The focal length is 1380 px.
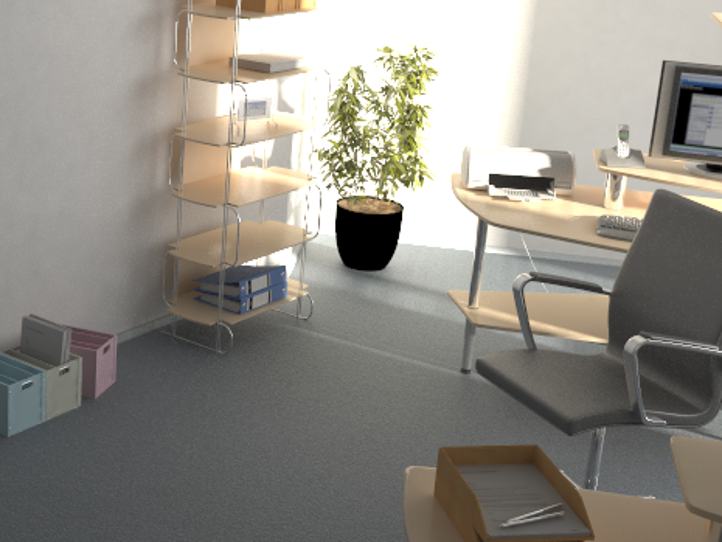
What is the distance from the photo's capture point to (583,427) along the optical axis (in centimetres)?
404

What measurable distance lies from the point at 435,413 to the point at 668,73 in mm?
1562

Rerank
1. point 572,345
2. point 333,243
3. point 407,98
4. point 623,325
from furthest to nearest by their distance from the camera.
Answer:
point 333,243
point 407,98
point 572,345
point 623,325

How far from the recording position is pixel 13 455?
459 centimetres

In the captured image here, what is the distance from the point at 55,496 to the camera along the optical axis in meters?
4.36

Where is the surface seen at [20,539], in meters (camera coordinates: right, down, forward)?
(-1.02, 0.81, 4.09)

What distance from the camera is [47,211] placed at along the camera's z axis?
5.11m

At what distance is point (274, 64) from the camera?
5.49m

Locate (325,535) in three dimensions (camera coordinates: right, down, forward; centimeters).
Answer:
(-11, 82, 432)

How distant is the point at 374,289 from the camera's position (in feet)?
21.5

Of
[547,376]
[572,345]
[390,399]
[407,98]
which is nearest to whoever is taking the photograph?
[547,376]

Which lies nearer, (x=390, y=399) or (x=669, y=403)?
(x=669, y=403)

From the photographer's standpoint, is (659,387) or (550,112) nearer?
(659,387)

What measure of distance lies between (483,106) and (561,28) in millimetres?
537

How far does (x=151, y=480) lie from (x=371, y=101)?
2802mm

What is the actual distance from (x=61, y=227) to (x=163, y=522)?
1.42 meters

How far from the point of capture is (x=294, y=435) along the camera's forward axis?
4967 mm

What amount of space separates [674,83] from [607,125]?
5.54ft

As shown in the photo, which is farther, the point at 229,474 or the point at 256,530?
the point at 229,474

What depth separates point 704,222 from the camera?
4329mm

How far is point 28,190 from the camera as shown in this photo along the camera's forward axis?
4.99 metres

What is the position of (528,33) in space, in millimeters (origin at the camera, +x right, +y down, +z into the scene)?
(825, -1182, 6946)

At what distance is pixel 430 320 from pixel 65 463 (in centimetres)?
214
